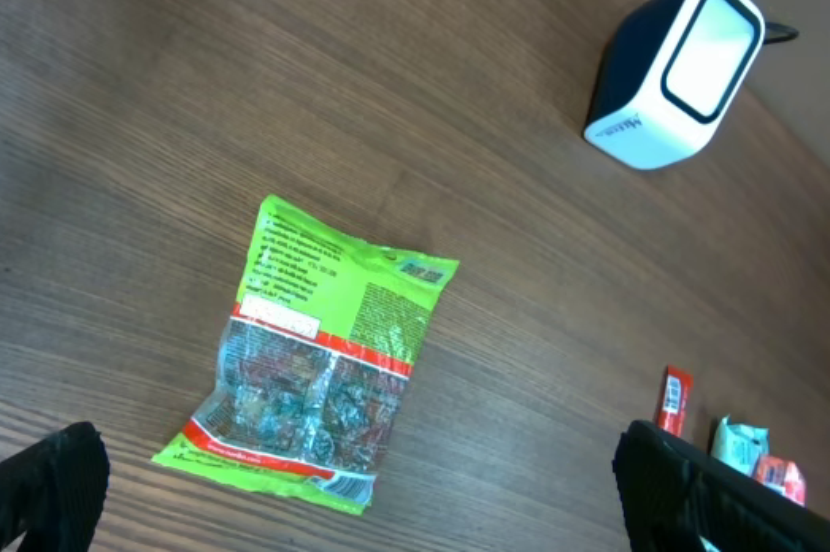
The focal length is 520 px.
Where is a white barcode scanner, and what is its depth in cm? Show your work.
Location: (686, 43)
Endpoints: (613, 37), (729, 101)
Size in the image = sqrt((729 - 613)^2 + (101 - 37)^2) = 132 px
Real size ≈ 10.3 cm
Distance = focal length * real size / size in the image = 520 * 10.3 / 132 = 40.6 cm
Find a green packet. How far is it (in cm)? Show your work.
Location: (284, 435)
Endpoints: (257, 491), (351, 236)
Size in the image = sqrt((351 - 257)^2 + (491 - 236)^2) = 272 px
Real size ≈ 16.0 cm
Distance = focal length * real size / size in the image = 520 * 16.0 / 272 = 30.6 cm
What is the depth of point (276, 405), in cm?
28.8
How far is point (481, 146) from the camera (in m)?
0.387
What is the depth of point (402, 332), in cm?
33.1
